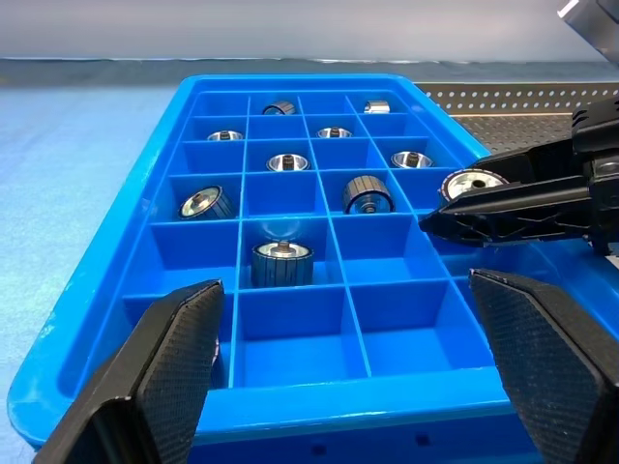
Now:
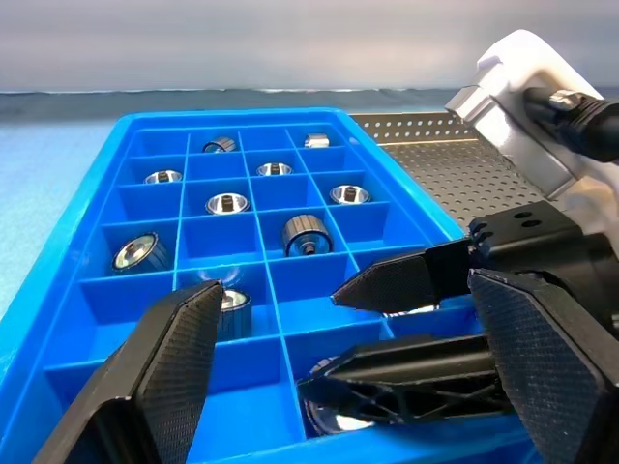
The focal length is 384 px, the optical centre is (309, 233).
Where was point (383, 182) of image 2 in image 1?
[449, 147]
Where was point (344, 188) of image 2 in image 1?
[406, 153]
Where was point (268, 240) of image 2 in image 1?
[330, 198]
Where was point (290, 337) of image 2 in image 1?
[355, 288]
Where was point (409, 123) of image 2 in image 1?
[474, 94]
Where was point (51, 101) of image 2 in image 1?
[117, 66]
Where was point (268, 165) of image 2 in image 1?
[328, 130]
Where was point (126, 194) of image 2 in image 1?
[191, 150]
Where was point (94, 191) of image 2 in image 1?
[163, 143]
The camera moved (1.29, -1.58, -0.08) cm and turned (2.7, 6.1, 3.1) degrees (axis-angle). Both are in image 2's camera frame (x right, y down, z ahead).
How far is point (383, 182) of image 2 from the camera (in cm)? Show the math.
In image 1: (449, 147)
Lens distortion: small
Corrected for the turn = (449, 147) rotated by (-2.7, -6.1, -3.1) degrees = (399, 162)
Shift in y = 162 - 182 = -20 px
Pixels from centre = 162 - 233 = -71 px
Depth = (focal length × move down - pixels from centre × move ahead) / shift = (384 × (-1.58) - (-71) × (-0.08)) / (-20) = (-606.72 - 5.68) / (-20) = -612.4 / (-20) = 30.6 cm
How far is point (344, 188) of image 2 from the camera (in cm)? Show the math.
In image 1: (406, 153)
Lens distortion: small
Corrected for the turn = (406, 153) rotated by (-2.7, -6.1, -3.1) degrees = (359, 169)
Shift in y = 169 - 188 = -19 px
Pixels from centre = 169 - 233 = -64 px
Depth = (focal length × move down - pixels from centre × move ahead) / shift = (384 × (-1.58) - (-64) × (-0.08)) / (-19) = (-606.72 - 5.12) / (-19) = -611.84 / (-19) = 32.2 cm
